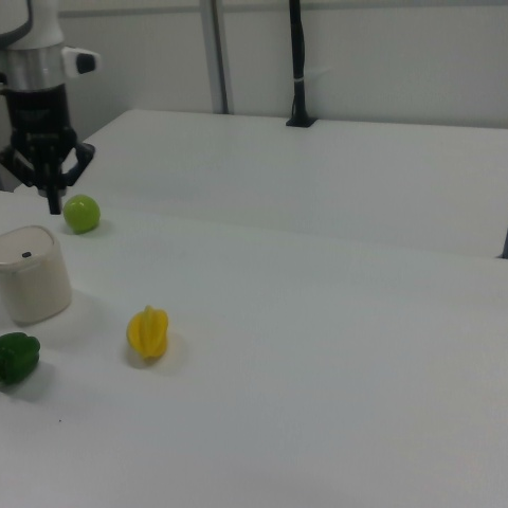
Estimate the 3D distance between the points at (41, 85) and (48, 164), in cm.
11.8
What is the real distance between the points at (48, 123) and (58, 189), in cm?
10.3
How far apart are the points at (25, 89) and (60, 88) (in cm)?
4.9
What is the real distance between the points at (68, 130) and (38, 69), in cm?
9.4
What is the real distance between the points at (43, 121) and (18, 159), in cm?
8.5
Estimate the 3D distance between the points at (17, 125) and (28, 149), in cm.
3.8
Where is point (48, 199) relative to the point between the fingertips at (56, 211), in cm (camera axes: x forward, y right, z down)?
-2.2, -0.6, -1.4
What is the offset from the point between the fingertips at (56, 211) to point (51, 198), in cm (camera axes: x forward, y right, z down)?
-2.3, -0.2, -1.6
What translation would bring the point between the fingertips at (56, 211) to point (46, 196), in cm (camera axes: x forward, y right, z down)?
-2.0, -1.0, -1.9
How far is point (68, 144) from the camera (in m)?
0.838
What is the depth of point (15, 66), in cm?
75.4
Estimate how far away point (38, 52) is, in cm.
75.1
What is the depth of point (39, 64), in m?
0.758
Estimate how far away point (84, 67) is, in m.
0.815
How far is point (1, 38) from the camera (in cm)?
68.6
